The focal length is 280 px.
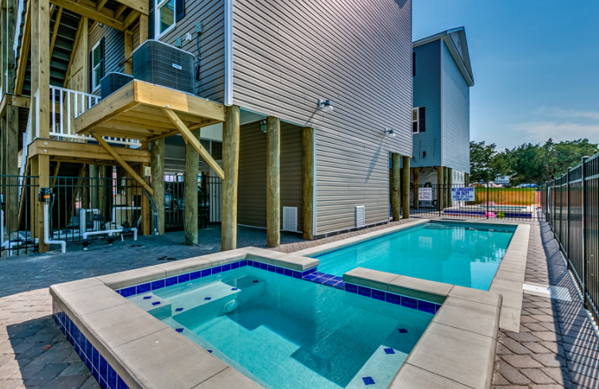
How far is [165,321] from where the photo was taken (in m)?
3.12

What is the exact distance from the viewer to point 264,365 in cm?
245

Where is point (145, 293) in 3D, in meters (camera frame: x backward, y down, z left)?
(-3.66, 1.28, 1.99)

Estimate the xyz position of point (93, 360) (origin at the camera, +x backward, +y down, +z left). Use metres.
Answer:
(-2.05, 1.20, 1.49)

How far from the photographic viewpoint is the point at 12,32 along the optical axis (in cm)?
1014

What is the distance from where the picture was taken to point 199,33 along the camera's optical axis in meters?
5.84

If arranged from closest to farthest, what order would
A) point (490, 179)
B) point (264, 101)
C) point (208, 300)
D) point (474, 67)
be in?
point (208, 300) → point (264, 101) → point (474, 67) → point (490, 179)

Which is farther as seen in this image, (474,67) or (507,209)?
(474,67)

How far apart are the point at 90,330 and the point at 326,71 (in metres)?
7.34

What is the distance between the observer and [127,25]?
7453mm

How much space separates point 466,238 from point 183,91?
8.56m

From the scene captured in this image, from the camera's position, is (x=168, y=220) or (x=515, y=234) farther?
(x=168, y=220)

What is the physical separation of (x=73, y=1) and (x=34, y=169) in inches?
161

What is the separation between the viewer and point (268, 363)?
2.47 m

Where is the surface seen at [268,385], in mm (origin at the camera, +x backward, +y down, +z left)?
(-2197, 1463, 242)

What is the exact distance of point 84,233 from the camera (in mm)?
5931

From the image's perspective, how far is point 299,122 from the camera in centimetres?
679

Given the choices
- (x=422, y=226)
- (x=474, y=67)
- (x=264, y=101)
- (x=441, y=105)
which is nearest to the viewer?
(x=264, y=101)

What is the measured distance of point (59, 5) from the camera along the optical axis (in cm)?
646

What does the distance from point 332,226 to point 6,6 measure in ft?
47.0

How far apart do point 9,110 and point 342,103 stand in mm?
10425

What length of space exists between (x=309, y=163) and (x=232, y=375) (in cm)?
578

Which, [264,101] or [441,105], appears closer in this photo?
[264,101]
